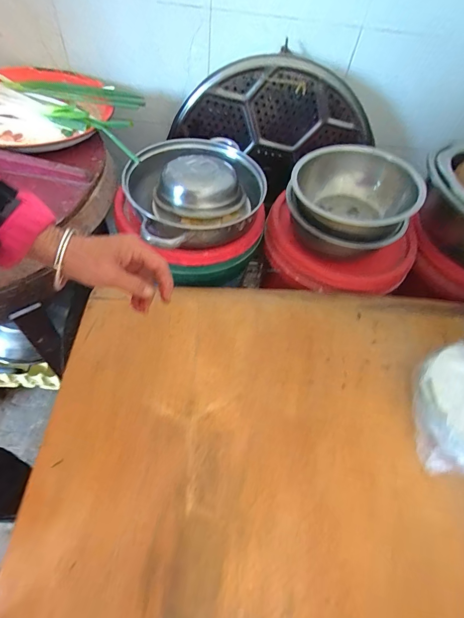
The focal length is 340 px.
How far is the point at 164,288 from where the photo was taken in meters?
0.41

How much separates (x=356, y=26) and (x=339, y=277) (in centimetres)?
54.0

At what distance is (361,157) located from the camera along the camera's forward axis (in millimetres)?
630

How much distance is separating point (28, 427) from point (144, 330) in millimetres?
839

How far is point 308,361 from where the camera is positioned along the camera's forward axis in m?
0.53

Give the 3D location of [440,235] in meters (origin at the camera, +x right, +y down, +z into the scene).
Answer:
(0.391, -0.138, 0.630)

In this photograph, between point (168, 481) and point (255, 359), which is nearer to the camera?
point (168, 481)

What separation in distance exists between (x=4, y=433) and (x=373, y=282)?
1182 millimetres

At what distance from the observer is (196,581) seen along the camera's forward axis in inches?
14.59

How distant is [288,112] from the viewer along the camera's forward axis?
0.80 m

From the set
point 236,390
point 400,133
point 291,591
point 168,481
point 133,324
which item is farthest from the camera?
point 400,133

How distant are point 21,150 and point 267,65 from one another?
0.54 m

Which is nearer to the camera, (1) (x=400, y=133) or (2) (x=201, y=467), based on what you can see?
(2) (x=201, y=467)

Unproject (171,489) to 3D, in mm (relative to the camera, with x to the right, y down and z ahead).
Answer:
(-77, 229, 426)

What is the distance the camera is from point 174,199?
61.1 cm

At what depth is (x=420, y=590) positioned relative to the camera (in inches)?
14.79

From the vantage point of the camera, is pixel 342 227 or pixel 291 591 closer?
pixel 291 591

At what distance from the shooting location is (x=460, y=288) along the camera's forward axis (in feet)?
2.19

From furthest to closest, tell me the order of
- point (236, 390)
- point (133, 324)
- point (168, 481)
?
point (133, 324)
point (236, 390)
point (168, 481)

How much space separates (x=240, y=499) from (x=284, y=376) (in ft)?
0.59

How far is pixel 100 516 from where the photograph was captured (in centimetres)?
40.6

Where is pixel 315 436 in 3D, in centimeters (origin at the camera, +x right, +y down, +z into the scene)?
(11.5, 17.6, 46.3)

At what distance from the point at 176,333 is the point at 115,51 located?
2.702 feet
